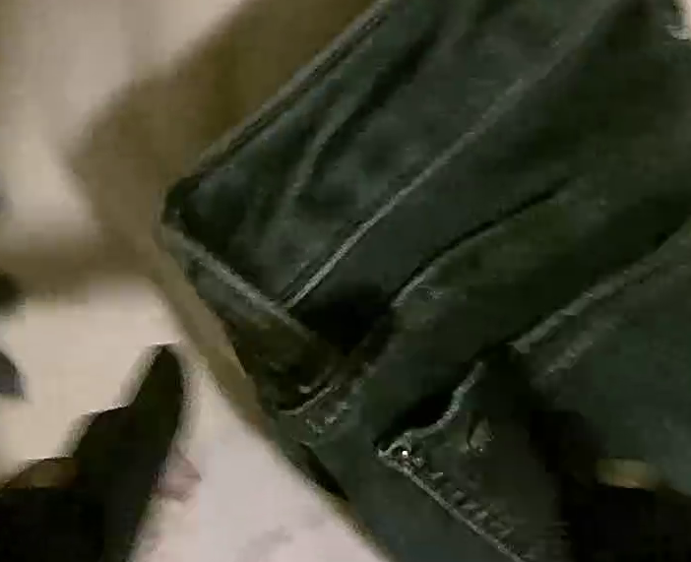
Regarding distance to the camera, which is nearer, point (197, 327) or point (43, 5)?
point (43, 5)

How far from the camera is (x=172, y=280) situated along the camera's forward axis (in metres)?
0.173

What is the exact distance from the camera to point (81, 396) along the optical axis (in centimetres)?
17.2

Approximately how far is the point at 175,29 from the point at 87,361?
0.338 ft

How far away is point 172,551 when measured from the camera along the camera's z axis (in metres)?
0.204

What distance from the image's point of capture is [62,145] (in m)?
0.153

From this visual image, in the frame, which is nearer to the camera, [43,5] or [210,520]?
[43,5]

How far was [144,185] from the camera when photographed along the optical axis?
163 mm

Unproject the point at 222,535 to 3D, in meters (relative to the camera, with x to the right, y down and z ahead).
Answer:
(-0.044, 0.097, 0.208)

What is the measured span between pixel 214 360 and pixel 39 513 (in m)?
0.120

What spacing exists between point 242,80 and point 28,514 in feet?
0.440

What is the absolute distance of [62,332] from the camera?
166mm

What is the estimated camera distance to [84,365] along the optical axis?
6.71 inches

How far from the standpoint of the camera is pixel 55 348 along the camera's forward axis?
0.547 ft

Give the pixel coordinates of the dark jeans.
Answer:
(481, 199)

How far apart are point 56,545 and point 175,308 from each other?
11.4cm

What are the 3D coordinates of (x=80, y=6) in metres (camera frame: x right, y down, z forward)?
(-0.077, -0.077, 0.148)
